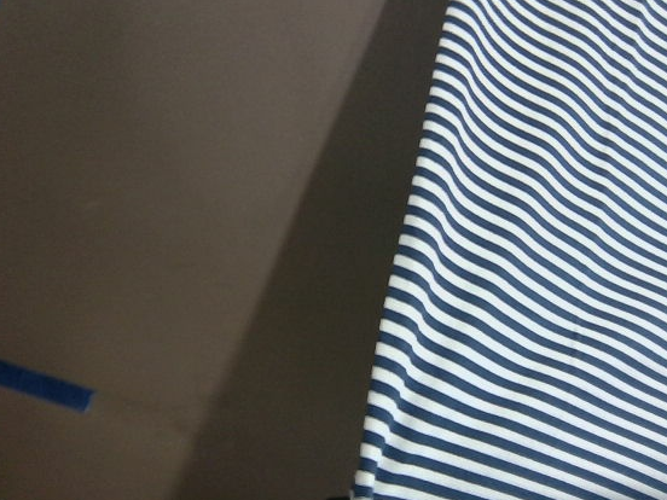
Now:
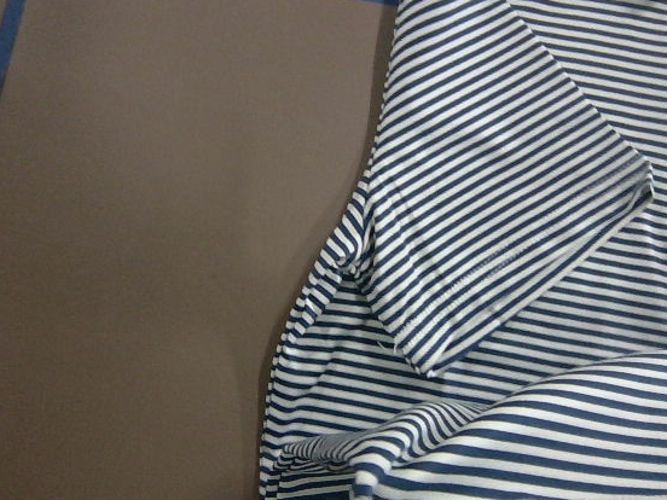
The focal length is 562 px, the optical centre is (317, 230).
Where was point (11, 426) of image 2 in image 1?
[92, 42]
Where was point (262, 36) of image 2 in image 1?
out of view
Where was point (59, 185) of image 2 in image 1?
out of view
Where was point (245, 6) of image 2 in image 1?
out of view
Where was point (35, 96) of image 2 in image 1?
out of view
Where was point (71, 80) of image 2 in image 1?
out of view
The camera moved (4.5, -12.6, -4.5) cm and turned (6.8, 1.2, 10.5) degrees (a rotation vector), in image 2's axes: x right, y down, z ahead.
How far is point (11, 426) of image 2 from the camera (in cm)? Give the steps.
Same point in image 1: (92, 42)
Lens distortion: small
Without the rotation = (92, 42) rotated by (-6.8, -1.2, -10.5) degrees = (61, 156)
Disparity in y = 156 - 426 = -270 px
Pixels from centre = 156 - 230 = -74 px
Depth = (focal length * move down - pixels from centre * move ahead) / disparity = (562 * (-12.6) - (-74) * (-4.5)) / (-270) = (-7081.2 - 333) / (-270) = -7414.2 / (-270) = 27.5 cm
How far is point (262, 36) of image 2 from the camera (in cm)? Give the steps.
Same point in image 1: out of view, so can't triangulate
Depth by eye ~ 30.8 cm
